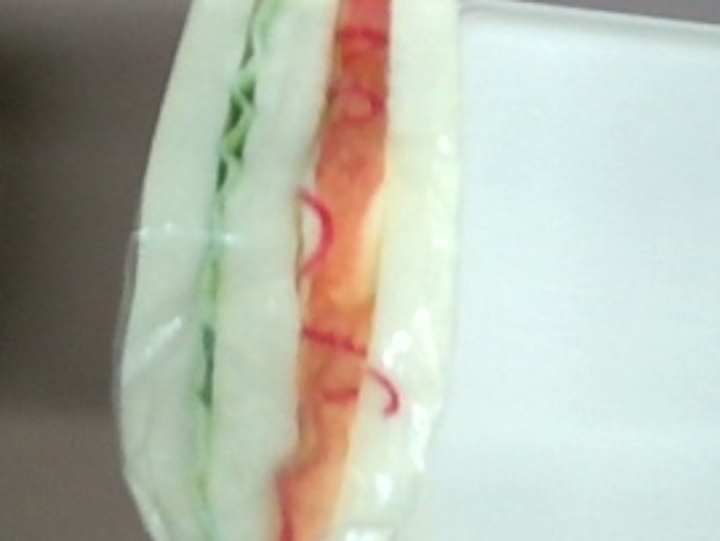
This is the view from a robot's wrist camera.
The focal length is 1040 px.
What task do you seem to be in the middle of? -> I seem to be handling a packaged food item next to a white surface, perhaps to place or pick it.
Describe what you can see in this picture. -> A close-up, slightly blurry view shows a white-bread sandwich with green and orange-red fillings and thin red strands, beside a plain white tray-like surface with a dark grey-brown background.
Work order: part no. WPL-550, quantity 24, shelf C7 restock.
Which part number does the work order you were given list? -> WPL-550
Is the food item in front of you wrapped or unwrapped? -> It is wrapped in clear plastic.
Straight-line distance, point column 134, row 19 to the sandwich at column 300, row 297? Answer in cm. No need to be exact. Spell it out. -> twenty-eight centimetres
